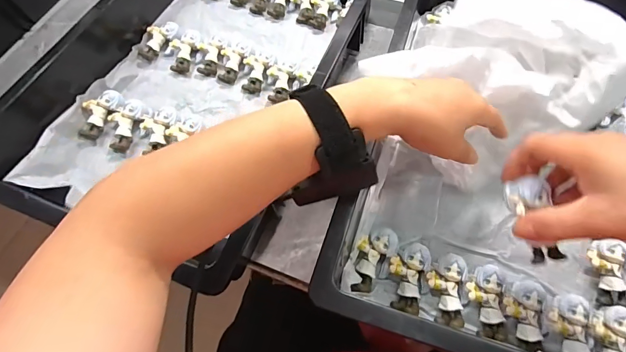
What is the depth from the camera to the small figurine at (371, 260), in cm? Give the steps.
Opposite edges: (390, 228), (351, 291)
Actual size parallel to the image plane ≈ 7.6 cm
Size in pixels = √((390 − 351)² + (291 − 228)²) = 74 px
Focal length ≈ 380 px
Depth = focal length × actual size ÷ size in pixels = 380 × 7.6 ÷ 74 = 39.0 cm
